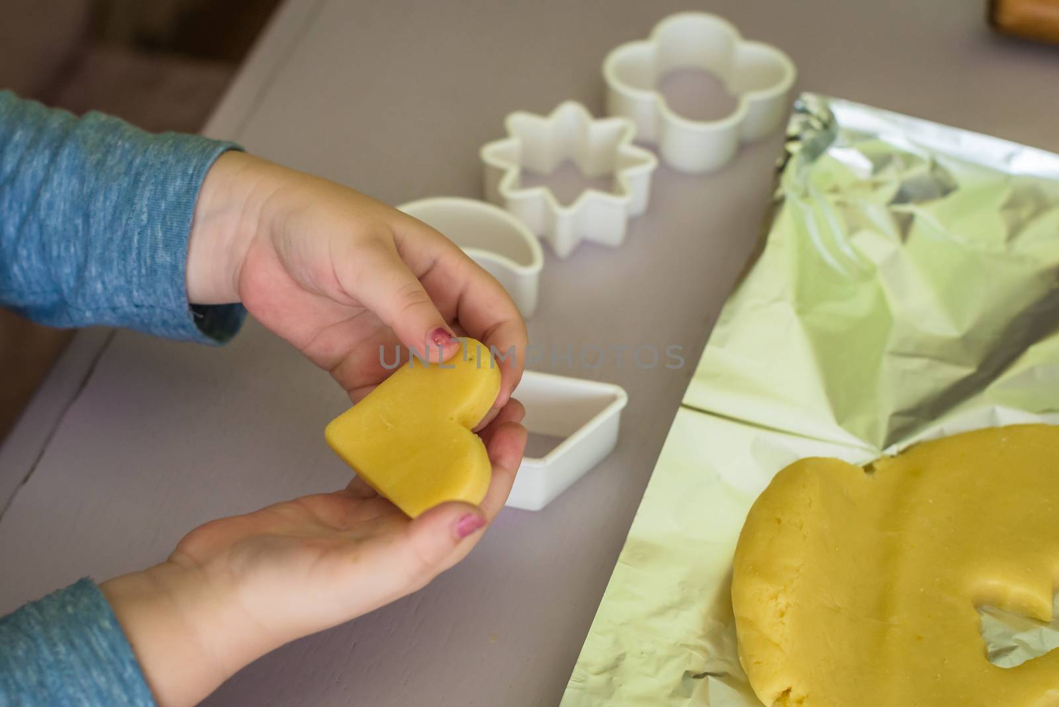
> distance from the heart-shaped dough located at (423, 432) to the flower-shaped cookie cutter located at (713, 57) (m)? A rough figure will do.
0.23
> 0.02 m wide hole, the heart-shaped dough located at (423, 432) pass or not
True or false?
false
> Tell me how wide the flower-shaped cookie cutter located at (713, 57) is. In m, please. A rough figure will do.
0.06
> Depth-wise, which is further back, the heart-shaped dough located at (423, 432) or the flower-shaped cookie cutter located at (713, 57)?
flower-shaped cookie cutter
